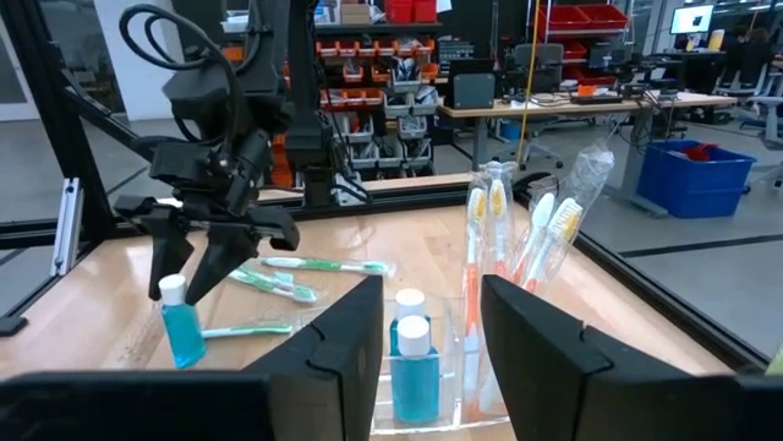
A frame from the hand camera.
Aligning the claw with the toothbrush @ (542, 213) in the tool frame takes 109 mm right and 51 mm down.
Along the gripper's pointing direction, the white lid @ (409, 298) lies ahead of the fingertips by 176 mm.
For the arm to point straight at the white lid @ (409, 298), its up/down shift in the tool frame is 110 mm down.
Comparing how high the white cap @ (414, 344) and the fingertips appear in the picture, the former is lower.
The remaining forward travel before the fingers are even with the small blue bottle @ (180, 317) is 211 mm.
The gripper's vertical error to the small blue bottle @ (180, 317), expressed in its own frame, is 153 mm down.
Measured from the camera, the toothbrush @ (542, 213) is 322 mm away.
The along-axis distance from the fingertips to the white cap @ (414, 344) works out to 133 mm.
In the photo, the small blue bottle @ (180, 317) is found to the left of the gripper.
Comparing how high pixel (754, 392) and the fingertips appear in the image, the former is lower.
